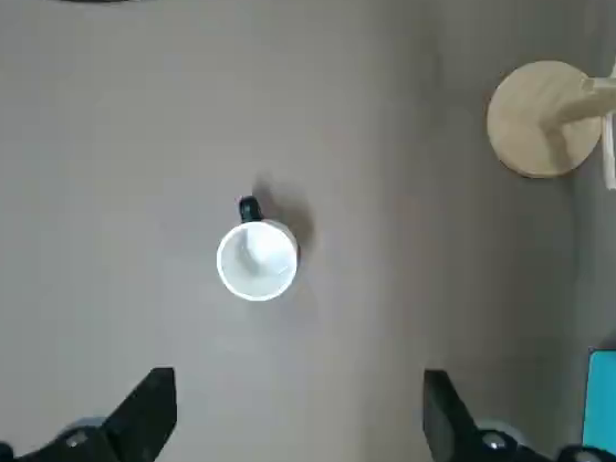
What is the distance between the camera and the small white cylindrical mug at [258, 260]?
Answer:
23.8in
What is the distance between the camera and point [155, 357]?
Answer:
24.7in
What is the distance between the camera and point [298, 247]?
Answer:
23.4in
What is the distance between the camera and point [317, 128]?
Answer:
22.8in
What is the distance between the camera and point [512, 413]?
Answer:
24.2in
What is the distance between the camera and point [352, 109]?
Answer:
22.6in
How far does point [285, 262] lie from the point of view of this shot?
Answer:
23.7in
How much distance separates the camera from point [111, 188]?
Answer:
23.7in
